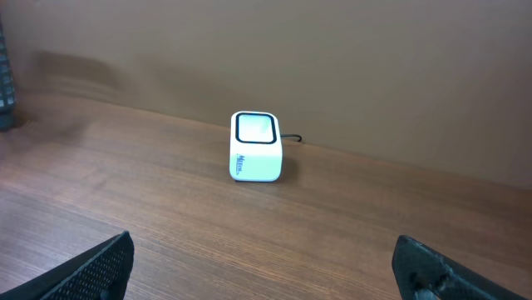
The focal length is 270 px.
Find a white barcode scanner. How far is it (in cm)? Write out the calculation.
Pixel: (255, 157)
Edges: (230, 146), (281, 146)
Apparent span = 281 - 230 = 51 px
True span ≈ 8.7 cm
Distance = focal length * true span / apparent span = 270 * 8.7 / 51 = 46.1 cm
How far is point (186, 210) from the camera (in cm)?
38.7
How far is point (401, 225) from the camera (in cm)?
40.0
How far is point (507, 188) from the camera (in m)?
0.527
